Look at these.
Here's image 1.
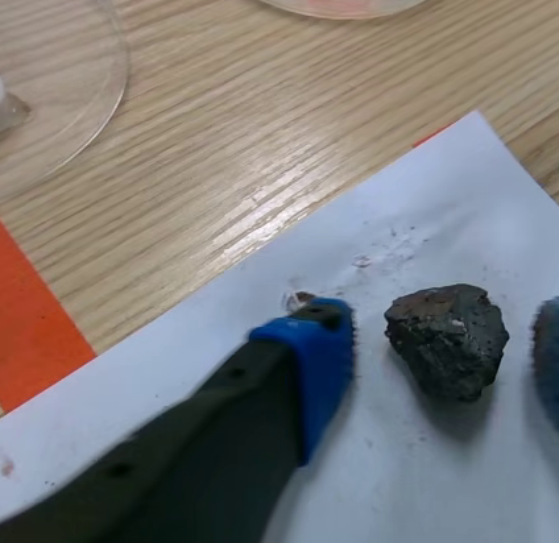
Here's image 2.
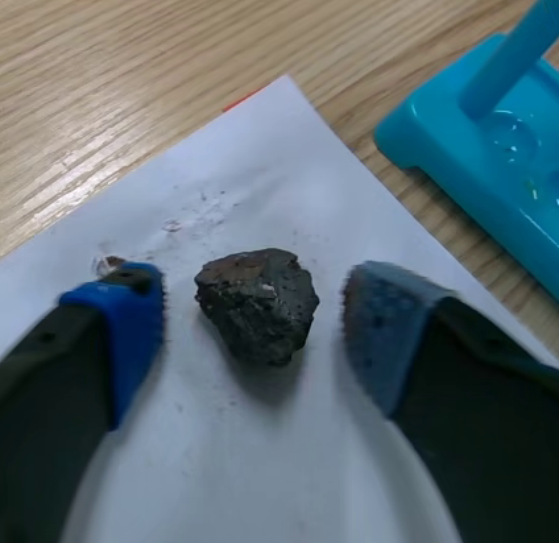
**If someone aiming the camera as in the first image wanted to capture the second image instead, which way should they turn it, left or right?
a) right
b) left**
a) right

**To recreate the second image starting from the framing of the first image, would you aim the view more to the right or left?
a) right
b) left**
a) right

